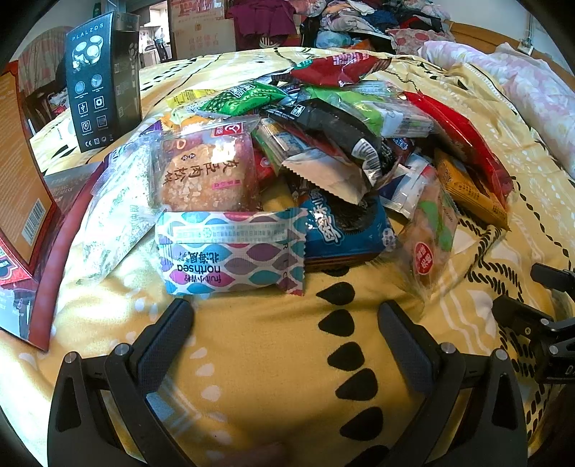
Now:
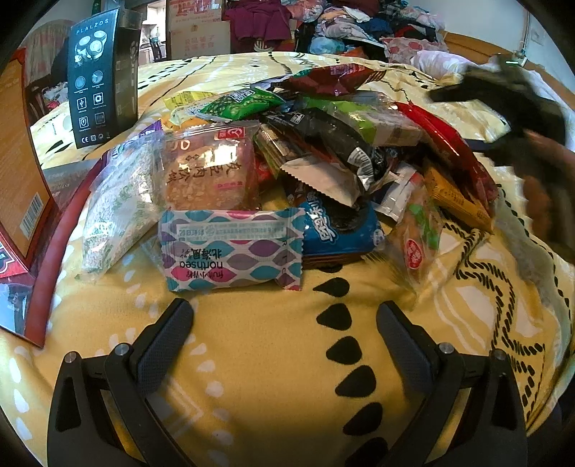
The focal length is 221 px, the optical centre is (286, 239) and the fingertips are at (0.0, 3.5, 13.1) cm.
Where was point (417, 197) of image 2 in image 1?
[430, 191]
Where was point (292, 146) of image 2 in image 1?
[294, 140]
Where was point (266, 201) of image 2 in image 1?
[269, 199]
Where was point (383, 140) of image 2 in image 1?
[392, 132]
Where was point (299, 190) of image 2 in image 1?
[303, 187]
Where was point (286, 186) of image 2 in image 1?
[290, 183]
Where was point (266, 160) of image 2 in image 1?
[267, 155]
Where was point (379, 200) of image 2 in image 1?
[389, 195]
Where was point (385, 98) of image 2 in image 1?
[393, 88]
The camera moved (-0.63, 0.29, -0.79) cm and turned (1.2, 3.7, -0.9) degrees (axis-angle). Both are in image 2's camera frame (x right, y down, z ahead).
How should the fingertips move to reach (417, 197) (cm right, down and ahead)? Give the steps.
Same point in image 1: (430, 191)
Lens distortion: too large to triangulate
Depth by eye ≈ 13.8 cm
Right of the camera ≈ 9.5 cm
Down from the camera ≈ -3.0 cm
From the fingertips = (right, down, depth) - fingertips = (9.5, -3.0, 13.8) - (0.0, 3.5, 13.1) = (9.5, -6.5, 0.7) cm
Between the fingers? no
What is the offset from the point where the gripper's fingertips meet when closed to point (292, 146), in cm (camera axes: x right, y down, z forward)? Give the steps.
Same point in image 1: (294, 140)
Lens distortion: small
With the camera's turn undone = (294, 140) rotated by (-1.2, -3.7, 0.9) degrees = (281, 146)
Disparity in x = 281 - 292 = -11 px
Pixels from centre = 281 - 286 = -5 px
Depth = (focal length * move right - pixels from centre * move ahead) / disparity = (221 * (-0.63) - (-5) * (-0.79)) / (-11) = (-139.23 - 3.95) / (-11) = -143.18 / (-11) = 13.0 cm
Right of the camera ≈ 0.4 cm
Down from the camera ≈ -5.8 cm
From the fingertips = (right, down, depth) - fingertips = (0.4, -5.8, 13.0) - (0.0, 3.5, 13.1) = (0.4, -9.3, -0.1) cm
Between the fingers? no
